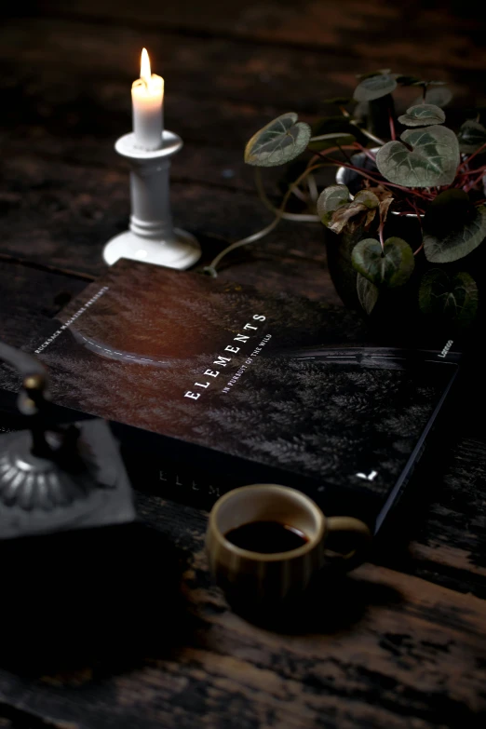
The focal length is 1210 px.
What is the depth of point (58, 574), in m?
0.712
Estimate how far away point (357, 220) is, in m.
0.844
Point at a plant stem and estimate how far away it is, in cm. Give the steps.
Pixel: (267, 227)
Edges: (209, 273), (321, 164)
Apparent size = √((321 − 209)² + (273 − 164)²) = 156 px
Physical size ≈ 13.6 cm
Distance from the camera = focal length × physical size ÷ apparent size = 1210 × 13.6 ÷ 156 = 105.5 cm
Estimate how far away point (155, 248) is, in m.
1.022
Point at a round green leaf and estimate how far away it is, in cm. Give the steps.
Pixel: (421, 157)
Edges: (377, 166), (458, 150)
Apparent size = √((458 − 377)² + (166 − 150)²) = 83 px
Physical size ≈ 5.5 cm
Distance from the camera = focal length × physical size ÷ apparent size = 1210 × 5.5 ÷ 83 = 80.2 cm
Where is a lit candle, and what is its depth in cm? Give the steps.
Pixel: (147, 106)
Edges: (144, 48), (149, 149)
Apparent size = √((149 − 144)² + (149 − 48)²) = 101 px
Physical size ≈ 8.0 cm
Distance from the camera = focal length × physical size ÷ apparent size = 1210 × 8.0 ÷ 101 = 95.8 cm
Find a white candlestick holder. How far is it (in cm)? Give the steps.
Pixel: (152, 209)
Edges: (133, 135), (155, 263)
Apparent size = √((155 − 133)² + (263 − 135)²) = 130 px
Physical size ≈ 11.0 cm
Distance from the camera = focal length × physical size ÷ apparent size = 1210 × 11.0 ÷ 130 = 102.4 cm
